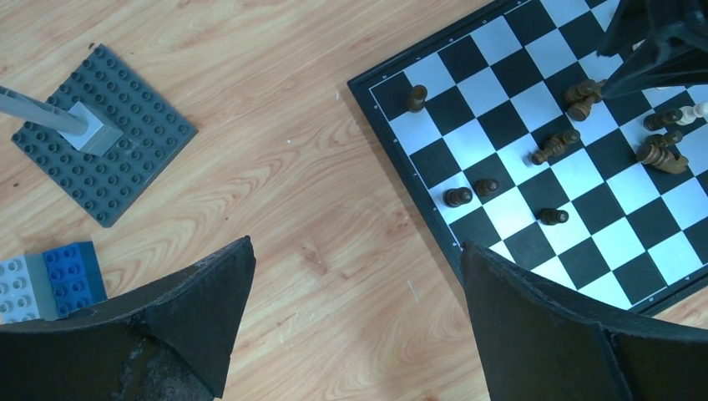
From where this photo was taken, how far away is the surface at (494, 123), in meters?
0.326 m
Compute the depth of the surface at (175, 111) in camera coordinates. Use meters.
0.345 m
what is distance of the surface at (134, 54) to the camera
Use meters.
0.357 m
